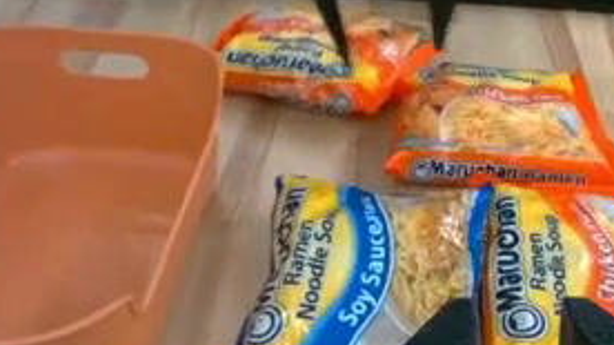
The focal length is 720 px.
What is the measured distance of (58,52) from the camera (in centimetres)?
42.5

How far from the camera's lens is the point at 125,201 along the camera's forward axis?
425mm

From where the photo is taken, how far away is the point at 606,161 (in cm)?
41.3

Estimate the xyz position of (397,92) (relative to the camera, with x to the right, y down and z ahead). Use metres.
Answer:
(0.062, -0.054, 0.487)

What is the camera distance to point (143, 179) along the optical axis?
0.439 m

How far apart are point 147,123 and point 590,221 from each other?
252 millimetres

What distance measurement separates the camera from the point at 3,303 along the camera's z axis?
1.226 feet

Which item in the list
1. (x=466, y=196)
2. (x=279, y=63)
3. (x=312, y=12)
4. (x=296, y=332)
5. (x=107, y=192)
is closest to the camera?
(x=296, y=332)

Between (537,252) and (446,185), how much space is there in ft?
0.263

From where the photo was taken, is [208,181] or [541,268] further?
[208,181]

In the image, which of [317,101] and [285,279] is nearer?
[285,279]

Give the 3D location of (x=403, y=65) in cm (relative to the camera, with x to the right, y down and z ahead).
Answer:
(6.8, -7.3, 49.8)

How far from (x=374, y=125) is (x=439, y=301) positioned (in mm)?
178

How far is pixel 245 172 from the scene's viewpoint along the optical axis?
17.61 inches

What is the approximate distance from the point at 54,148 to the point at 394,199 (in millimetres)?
204

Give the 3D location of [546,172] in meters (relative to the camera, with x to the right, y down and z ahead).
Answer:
(0.139, -0.001, 0.405)

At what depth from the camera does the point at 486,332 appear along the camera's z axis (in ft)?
1.041

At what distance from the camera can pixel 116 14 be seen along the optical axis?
59.4 cm

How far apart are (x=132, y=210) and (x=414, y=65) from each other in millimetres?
211

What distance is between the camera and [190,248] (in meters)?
0.400

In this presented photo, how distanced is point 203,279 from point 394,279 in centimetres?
10.3

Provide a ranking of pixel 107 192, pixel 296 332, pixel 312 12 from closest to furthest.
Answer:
pixel 296 332 < pixel 107 192 < pixel 312 12
